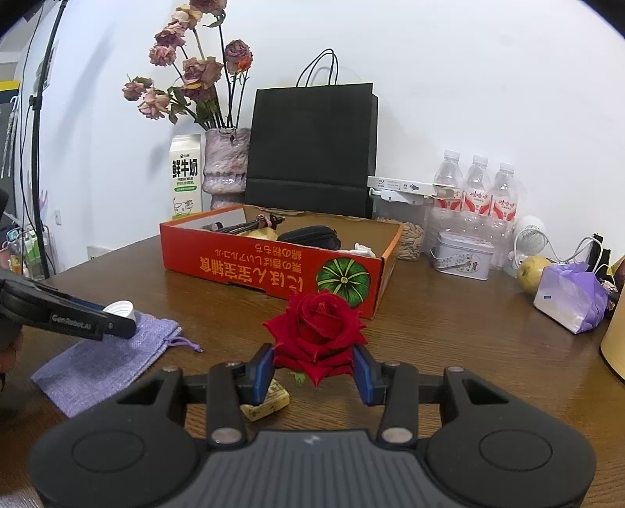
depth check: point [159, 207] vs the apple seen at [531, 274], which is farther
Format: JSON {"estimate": "point [159, 207]"}
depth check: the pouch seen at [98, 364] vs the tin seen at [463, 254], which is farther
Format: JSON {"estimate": "tin"}
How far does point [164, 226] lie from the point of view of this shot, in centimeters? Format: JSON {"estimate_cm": 38.0}
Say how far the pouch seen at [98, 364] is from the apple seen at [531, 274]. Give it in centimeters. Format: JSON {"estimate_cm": 58.7}
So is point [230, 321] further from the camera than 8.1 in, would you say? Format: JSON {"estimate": true}
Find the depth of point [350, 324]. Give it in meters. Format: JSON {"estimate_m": 0.140}
